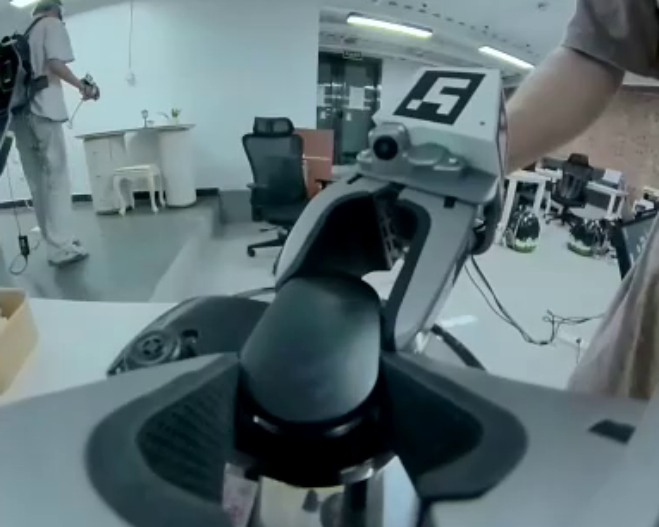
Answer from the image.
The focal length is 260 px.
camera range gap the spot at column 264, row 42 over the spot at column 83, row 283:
0.94 m.
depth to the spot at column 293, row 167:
2.05 m.
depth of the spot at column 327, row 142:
2.52 m.
